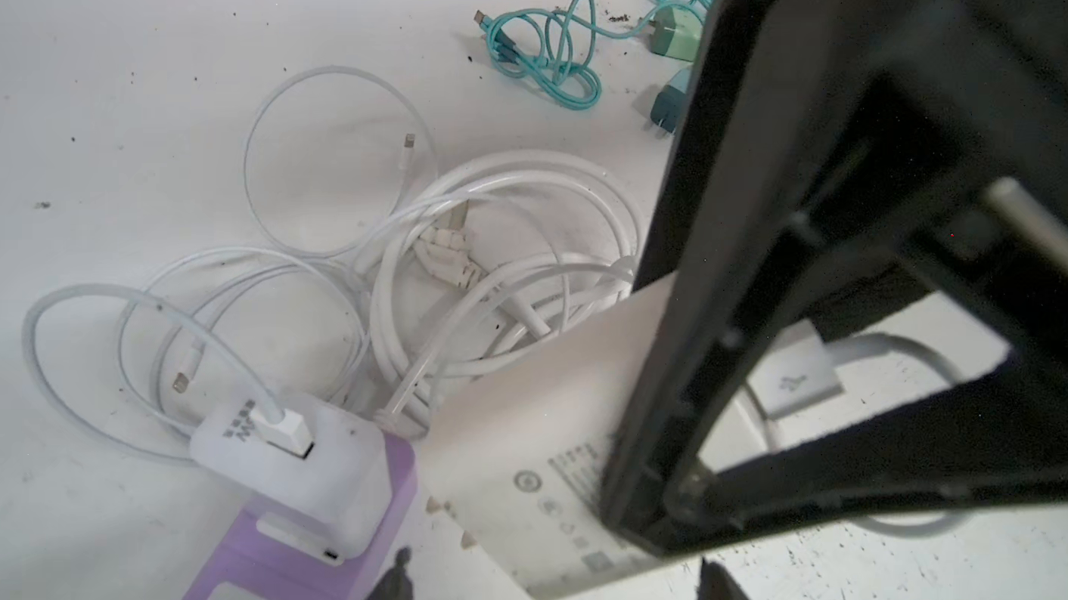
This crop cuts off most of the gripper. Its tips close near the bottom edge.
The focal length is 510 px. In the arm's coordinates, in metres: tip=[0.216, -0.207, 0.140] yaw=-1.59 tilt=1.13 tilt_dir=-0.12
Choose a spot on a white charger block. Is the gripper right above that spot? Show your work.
White charger block: at (330, 487)
Going straight down, the gripper lands at: (538, 598)
Error right in the image ~ -0.052 m
Error up in the image ~ 0.032 m
Image right, in the arm's axes = (cos(yaw), sin(yaw)) = (cos(-1.59), sin(-1.59)) = (-0.019, -1.000)
Image up, in the arm's axes = (-sin(yaw), cos(yaw)) = (1.000, -0.019)
Move = error right * image right + error up * image up = -0.052 * (-0.019, -1.000) + 0.032 * (1.000, -0.019) = (0.033, 0.051) m
Goal = tip + move = (0.216, -0.207) + (0.033, 0.051) = (0.249, -0.156) m
Distance to move = sqrt(0.033**2 + 0.051**2) = 0.061 m
Lined up (within 0.02 m)? 0.061 >= 0.02, so no
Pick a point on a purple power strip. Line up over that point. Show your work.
Purple power strip: at (320, 591)
Going straight down, the gripper lands at: (538, 598)
Error right in the image ~ -0.057 m
Error up in the image ~ 0.015 m
Image right, in the arm's axes = (cos(yaw), sin(yaw)) = (cos(-1.59), sin(-1.59)) = (-0.019, -1.000)
Image up, in the arm's axes = (-sin(yaw), cos(yaw)) = (1.000, -0.019)
Move = error right * image right + error up * image up = -0.057 * (-0.019, -1.000) + 0.015 * (1.000, -0.019) = (0.016, 0.057) m
Goal = tip + move = (0.216, -0.207) + (0.016, 0.057) = (0.232, -0.150) m
Distance to move = sqrt(0.016**2 + 0.057**2) = 0.059 m
Lined up already (within 0.02 m)? 0.059 >= 0.02, so no
